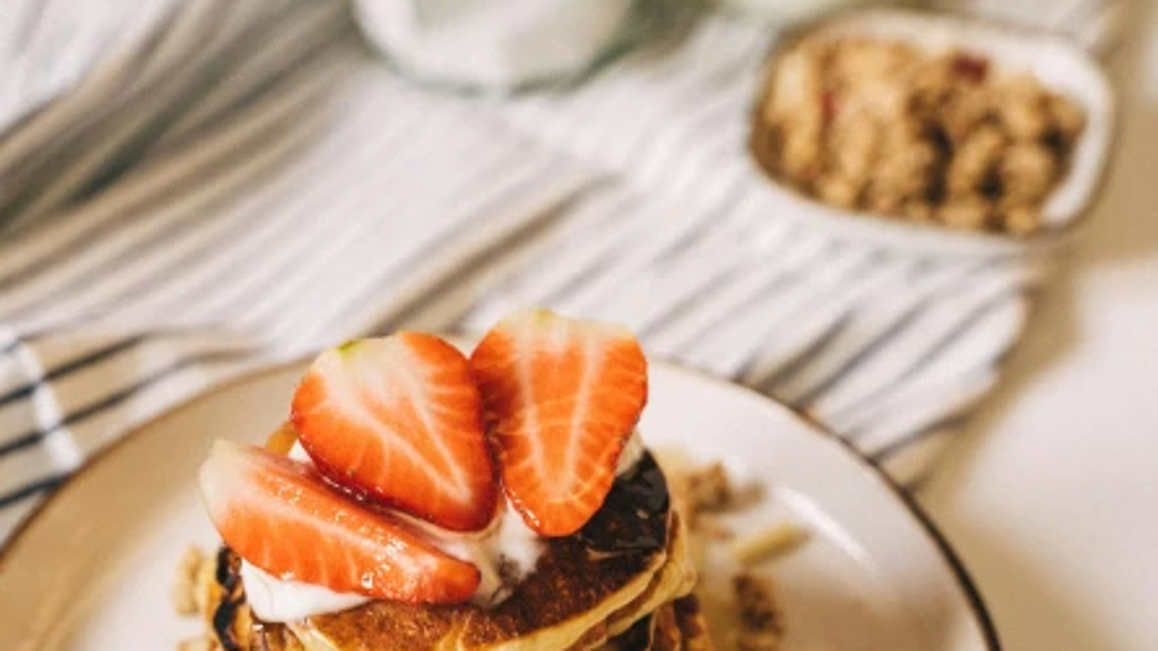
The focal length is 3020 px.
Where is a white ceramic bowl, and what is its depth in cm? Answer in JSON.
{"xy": [997, 50], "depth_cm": 77.4}
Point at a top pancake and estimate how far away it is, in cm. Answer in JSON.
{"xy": [521, 615], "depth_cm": 55.5}
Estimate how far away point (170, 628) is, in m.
0.64
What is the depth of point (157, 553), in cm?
65.4
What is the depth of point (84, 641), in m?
0.64
